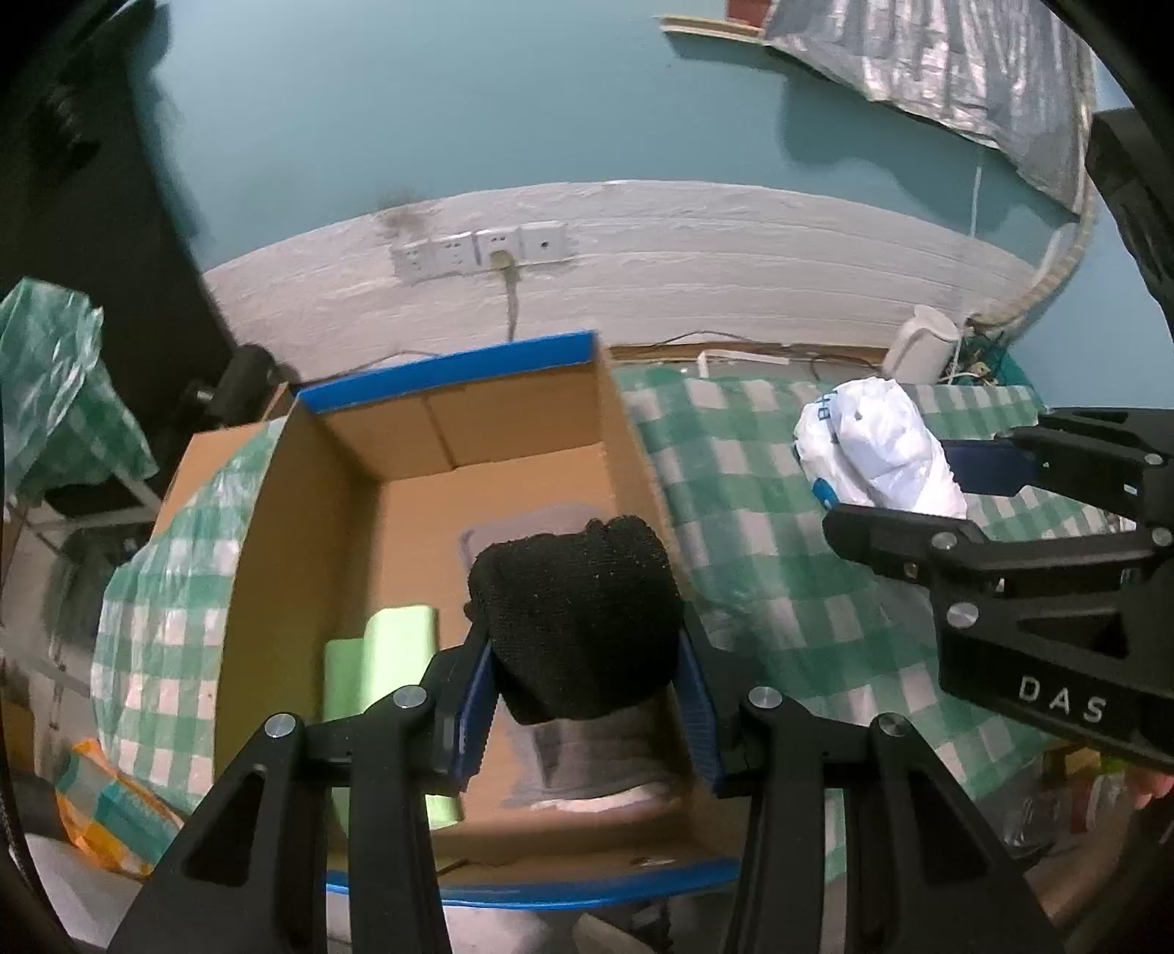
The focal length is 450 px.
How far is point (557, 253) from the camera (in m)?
0.767
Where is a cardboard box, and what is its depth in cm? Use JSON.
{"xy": [389, 461], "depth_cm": 34.6}
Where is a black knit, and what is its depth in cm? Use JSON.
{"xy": [580, 614], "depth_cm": 10.1}
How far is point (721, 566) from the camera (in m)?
0.289
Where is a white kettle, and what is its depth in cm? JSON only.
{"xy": [927, 339], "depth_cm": 68.9}
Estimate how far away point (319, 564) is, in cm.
28.0
